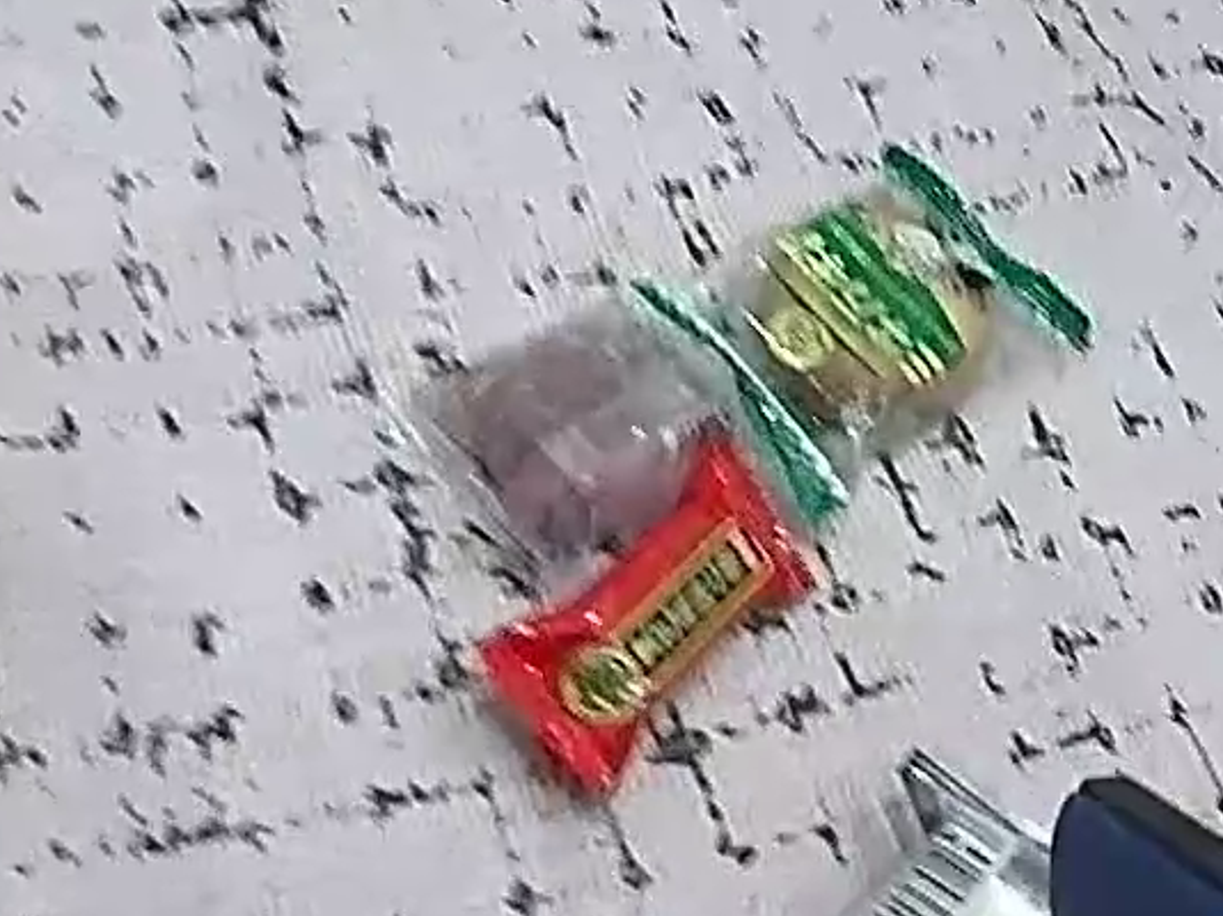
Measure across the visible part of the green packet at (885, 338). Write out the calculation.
True span ≈ 5.1 cm
Opposite edges: (806, 218), (939, 421)
Apparent span = √((939 - 806)² + (421 - 218)²) = 243 px
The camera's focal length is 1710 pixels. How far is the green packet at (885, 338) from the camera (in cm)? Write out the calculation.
Distance from the camera = focal length · true span / apparent span = 1710 · 5.1 / 243 = 35.9 cm
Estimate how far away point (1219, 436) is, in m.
0.361
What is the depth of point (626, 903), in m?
0.282
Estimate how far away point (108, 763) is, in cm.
28.3
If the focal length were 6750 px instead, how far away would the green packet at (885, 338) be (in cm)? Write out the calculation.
Distance from the camera = focal length · true span / apparent span = 6750 · 5.1 / 243 = 141.7 cm
